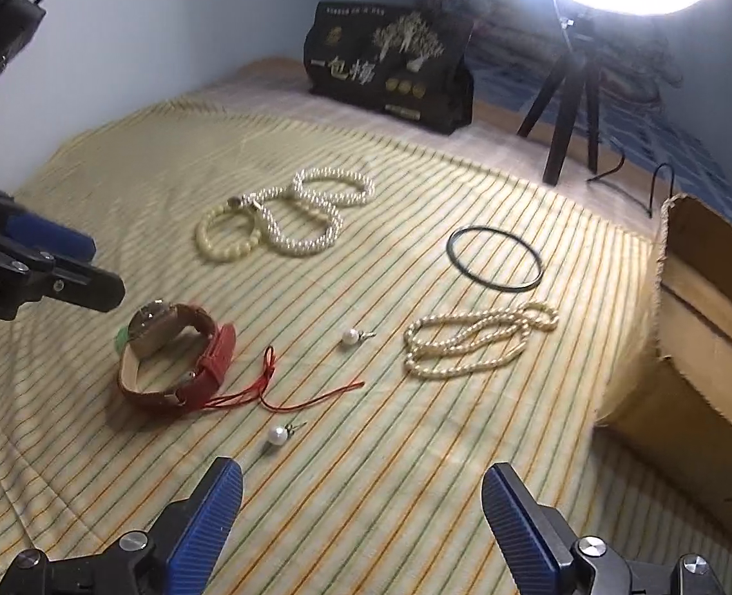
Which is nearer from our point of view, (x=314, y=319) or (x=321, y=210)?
(x=314, y=319)

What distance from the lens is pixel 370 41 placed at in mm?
427

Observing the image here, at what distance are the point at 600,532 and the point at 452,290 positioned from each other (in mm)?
159

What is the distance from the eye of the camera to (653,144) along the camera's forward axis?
692mm

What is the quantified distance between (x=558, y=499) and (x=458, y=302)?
0.409 feet

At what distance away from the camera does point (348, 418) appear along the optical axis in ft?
0.569

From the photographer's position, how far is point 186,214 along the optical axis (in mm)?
283

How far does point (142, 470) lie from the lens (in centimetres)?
14.7

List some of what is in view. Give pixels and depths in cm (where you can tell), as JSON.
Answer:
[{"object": "black ring", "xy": [452, 249]}, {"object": "red-strapped watch", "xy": [175, 360], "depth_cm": 19.2}, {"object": "thin pearl strand", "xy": [477, 333]}, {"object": "red cord", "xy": [304, 405]}, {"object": "open cardboard box", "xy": [728, 360]}, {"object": "ring-light tripod", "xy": [568, 101]}]

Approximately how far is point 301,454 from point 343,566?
52 mm

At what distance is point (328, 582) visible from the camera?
0.397ft

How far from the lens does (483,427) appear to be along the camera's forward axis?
0.173 meters

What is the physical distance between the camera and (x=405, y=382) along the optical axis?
190 millimetres

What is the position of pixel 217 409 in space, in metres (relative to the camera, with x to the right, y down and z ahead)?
(-0.070, 0.051, 0.172)

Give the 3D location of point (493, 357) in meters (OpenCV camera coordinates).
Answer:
(0.068, 0.031, 0.203)

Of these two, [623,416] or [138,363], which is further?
[138,363]

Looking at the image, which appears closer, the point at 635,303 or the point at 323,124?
the point at 635,303

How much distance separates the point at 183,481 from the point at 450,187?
29.1 cm
